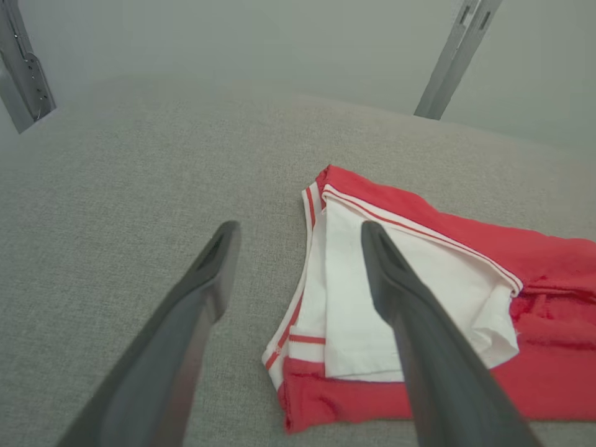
Need depth of the point at [40, 278] from the camera.
Answer: Roughly 191 millimetres.
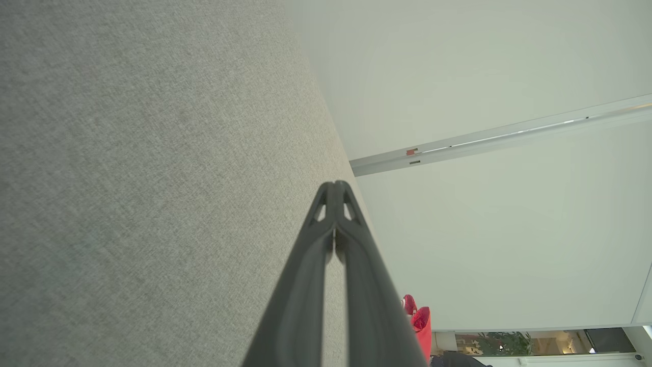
Need depth of the point at [476, 241] from the camera.
Answer: Roughly 913 millimetres.
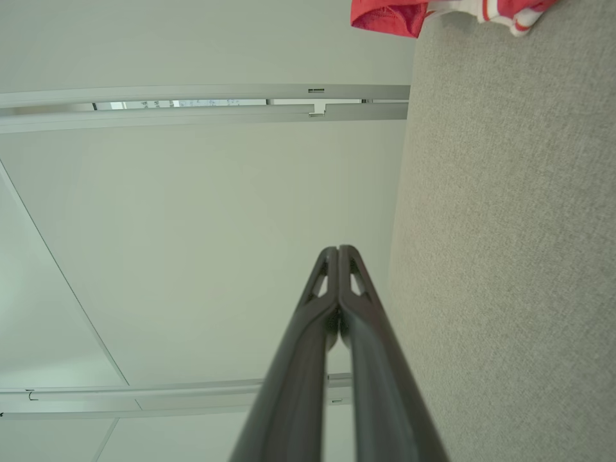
Need depth of the point at [218, 419] from the camera.
Answer: Roughly 1229 millimetres.
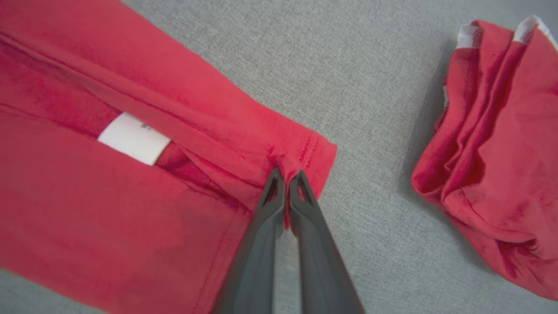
Need depth of the point at [362, 22] from the camera.
Answer: Roughly 154 millimetres.
